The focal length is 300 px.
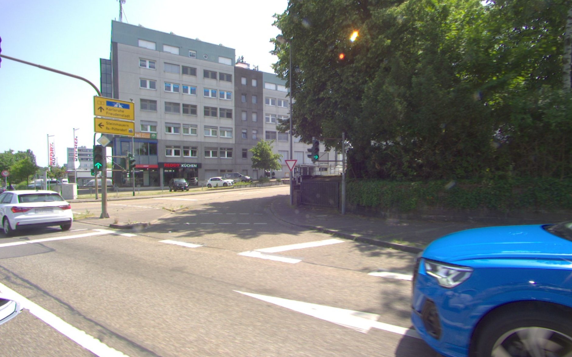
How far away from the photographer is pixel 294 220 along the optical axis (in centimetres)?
1243

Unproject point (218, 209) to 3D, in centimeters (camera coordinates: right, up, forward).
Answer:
(-404, -183, 1788)

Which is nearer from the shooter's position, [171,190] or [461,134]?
[461,134]

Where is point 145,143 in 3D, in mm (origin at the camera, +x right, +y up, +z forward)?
(-23095, 5474, 49239)

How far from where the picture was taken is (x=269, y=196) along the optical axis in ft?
92.6

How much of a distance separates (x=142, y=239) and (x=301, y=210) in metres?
8.99

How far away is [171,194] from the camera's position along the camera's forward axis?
33.8 m

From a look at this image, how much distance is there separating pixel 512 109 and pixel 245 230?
8926mm

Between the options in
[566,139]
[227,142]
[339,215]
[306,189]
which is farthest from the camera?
[227,142]

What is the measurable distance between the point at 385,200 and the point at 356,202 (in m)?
1.85

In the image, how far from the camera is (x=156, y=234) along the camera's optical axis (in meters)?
9.45

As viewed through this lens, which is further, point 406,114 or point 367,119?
point 367,119

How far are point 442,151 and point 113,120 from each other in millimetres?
14506

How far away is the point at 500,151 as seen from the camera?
9107mm

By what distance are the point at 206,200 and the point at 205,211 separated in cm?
805

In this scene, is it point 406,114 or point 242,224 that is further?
point 242,224

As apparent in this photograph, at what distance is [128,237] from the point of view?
8889 mm

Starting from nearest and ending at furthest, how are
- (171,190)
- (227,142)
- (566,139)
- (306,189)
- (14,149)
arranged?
(566,139) → (306,189) → (171,190) → (227,142) → (14,149)

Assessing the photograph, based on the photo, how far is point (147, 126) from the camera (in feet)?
147

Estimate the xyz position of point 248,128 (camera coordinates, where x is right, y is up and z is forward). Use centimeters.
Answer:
(-671, 848, 5292)

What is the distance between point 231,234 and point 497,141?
8.53 m

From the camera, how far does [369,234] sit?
329 inches

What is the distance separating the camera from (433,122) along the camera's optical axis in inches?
364
